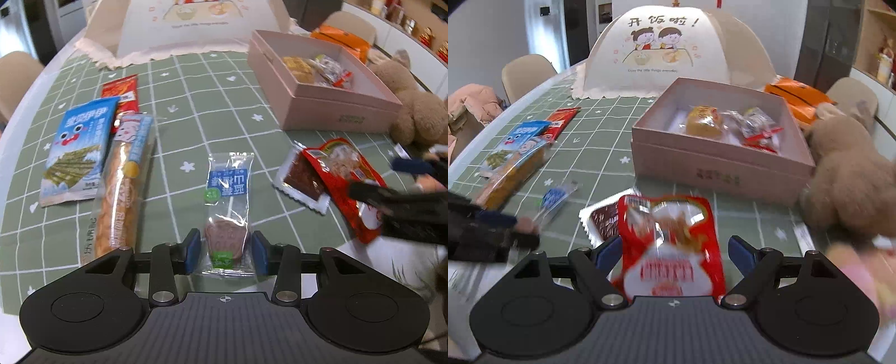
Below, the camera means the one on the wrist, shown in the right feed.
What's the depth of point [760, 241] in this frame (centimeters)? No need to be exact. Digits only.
19

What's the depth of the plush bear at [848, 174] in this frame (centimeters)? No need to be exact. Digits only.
15

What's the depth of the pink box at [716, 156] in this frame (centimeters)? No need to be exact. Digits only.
21

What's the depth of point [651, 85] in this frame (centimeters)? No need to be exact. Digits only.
43

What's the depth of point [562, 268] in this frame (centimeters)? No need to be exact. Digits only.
8

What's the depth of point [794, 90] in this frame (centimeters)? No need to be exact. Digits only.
34

